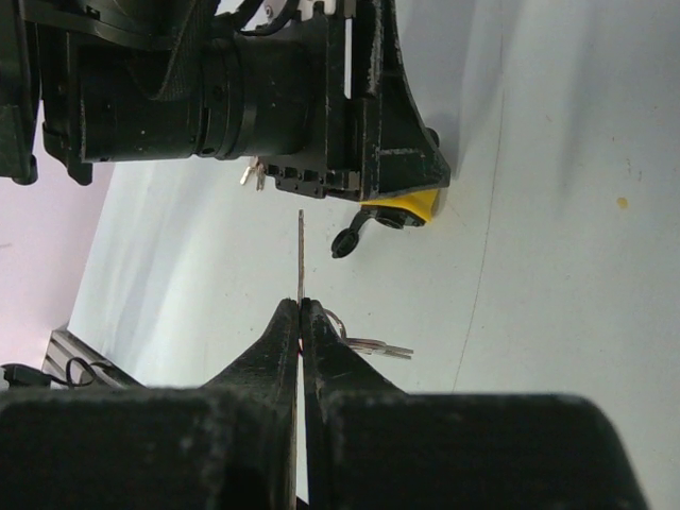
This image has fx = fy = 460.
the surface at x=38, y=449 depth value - 30 millimeters.
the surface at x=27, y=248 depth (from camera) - 716 millimeters.
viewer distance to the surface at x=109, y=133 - 173 millimeters.
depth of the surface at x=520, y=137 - 270 millimeters.
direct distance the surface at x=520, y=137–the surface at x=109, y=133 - 217 millimeters.
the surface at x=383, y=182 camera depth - 248 millimeters.
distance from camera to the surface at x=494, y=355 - 250 millimeters.
